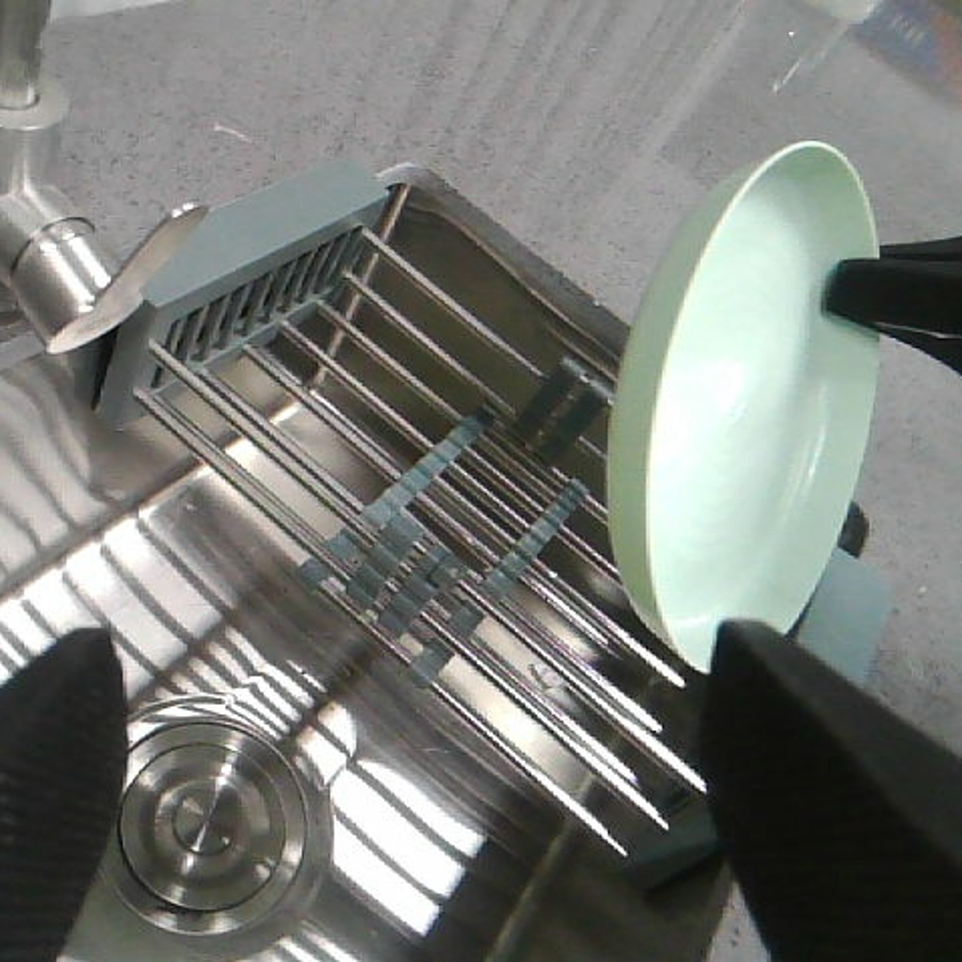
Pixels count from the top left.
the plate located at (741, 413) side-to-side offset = 0.131 meters to the right.
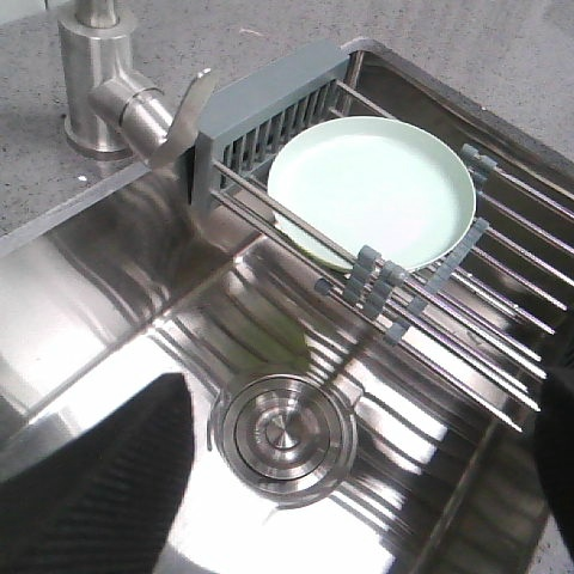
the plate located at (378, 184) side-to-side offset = 0.019 meters to the right.
